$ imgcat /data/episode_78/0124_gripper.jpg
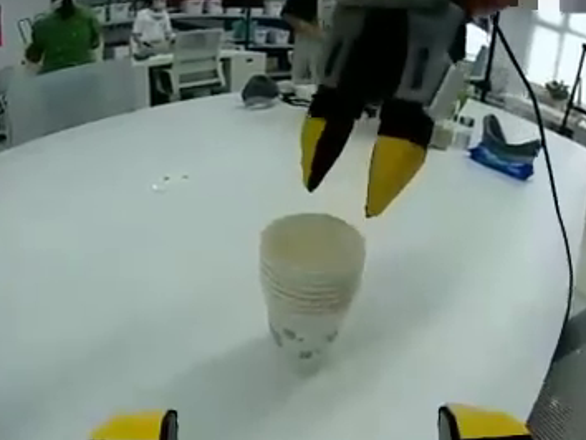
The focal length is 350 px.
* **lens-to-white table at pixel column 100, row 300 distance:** 33.4 cm
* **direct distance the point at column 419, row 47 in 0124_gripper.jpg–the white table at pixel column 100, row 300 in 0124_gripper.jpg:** 37.4 cm
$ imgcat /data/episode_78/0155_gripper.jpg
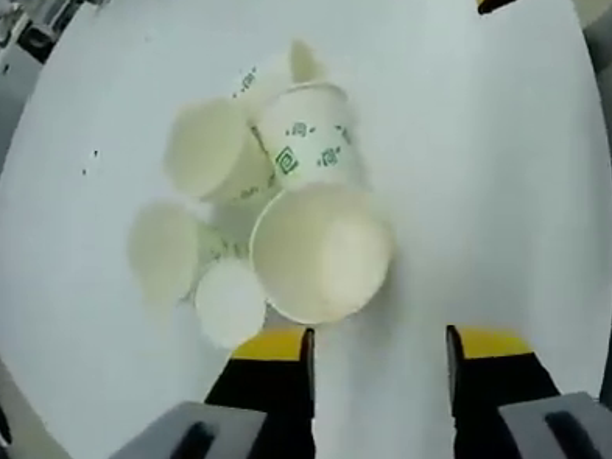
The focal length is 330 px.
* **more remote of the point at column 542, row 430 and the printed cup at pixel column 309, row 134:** The printed cup at pixel column 309, row 134
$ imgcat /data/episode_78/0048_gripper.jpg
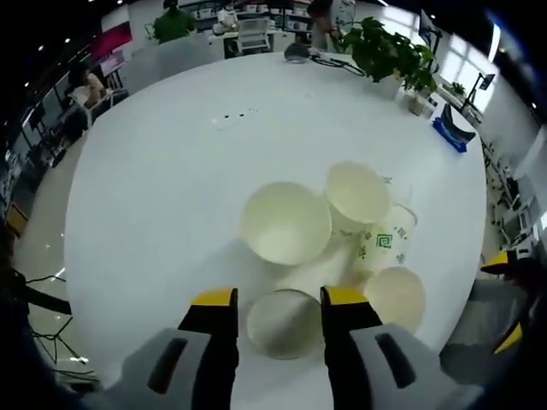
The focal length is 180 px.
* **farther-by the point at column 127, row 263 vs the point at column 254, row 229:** 4.3 cm
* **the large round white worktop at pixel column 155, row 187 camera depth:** 24.9 cm
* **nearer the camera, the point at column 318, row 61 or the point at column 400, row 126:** The point at column 400, row 126
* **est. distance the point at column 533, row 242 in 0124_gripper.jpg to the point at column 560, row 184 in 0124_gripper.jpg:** 44.8 cm
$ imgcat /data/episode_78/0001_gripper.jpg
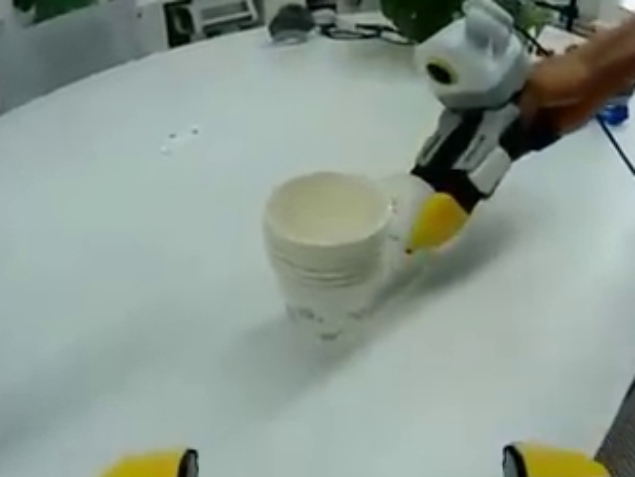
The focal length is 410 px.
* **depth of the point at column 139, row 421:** 24.9 cm
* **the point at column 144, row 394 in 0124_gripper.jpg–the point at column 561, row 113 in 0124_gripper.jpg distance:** 402.0 cm
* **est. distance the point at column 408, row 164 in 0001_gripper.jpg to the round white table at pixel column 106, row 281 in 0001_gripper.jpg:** 36.3 cm
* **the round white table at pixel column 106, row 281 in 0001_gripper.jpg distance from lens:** 35.0 cm
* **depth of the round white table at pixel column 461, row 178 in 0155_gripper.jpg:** 22.9 cm
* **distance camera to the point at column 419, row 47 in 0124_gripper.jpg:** 17.5 cm
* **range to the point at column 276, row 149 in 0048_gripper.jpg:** 29.8 cm
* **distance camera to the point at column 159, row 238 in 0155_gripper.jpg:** 21.3 cm
